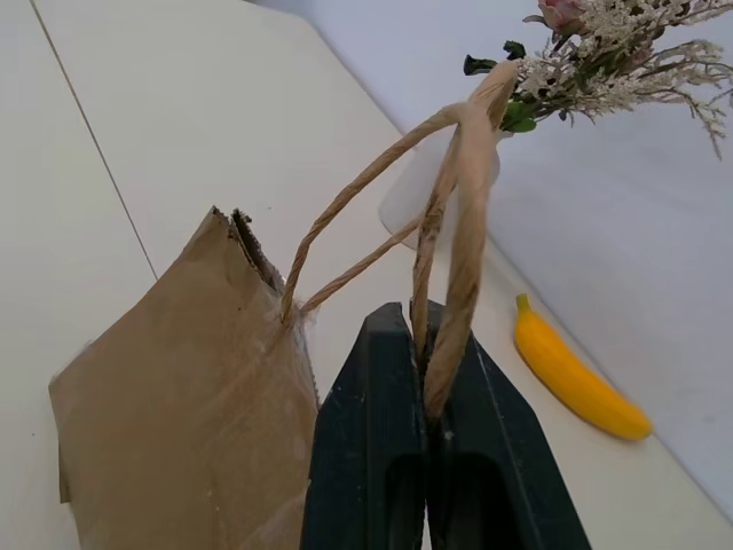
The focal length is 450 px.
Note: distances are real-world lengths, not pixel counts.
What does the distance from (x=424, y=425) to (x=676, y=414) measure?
1.673 feet

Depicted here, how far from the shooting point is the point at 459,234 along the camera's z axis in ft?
0.201

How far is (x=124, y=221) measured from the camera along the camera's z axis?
304mm

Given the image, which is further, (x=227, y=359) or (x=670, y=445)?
(x=670, y=445)

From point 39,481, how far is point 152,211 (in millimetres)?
188

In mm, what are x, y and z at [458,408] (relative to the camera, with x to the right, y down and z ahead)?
(14, 18, 63)

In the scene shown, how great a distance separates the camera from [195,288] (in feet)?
0.512

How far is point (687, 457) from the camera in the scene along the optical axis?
0.445 m

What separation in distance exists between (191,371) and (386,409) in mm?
105

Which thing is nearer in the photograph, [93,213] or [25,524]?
[25,524]

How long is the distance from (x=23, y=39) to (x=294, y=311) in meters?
0.411

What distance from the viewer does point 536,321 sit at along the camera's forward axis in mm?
441

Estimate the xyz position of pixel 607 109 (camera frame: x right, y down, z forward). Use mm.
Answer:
(174, -117, 315)

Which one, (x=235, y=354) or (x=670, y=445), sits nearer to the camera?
(x=235, y=354)

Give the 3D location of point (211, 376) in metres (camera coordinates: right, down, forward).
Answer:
(-0.047, 0.032, 0.143)

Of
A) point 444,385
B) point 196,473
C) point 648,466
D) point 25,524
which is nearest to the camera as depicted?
point 444,385

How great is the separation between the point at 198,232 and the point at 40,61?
340 millimetres

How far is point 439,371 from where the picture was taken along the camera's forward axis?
0.214ft

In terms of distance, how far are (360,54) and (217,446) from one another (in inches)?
27.70

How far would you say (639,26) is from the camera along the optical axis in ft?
0.923

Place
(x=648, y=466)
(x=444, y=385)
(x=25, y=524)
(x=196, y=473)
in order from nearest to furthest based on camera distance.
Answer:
1. (x=444, y=385)
2. (x=196, y=473)
3. (x=25, y=524)
4. (x=648, y=466)

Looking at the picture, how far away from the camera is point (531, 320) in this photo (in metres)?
0.443

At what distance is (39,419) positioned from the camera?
0.204 metres
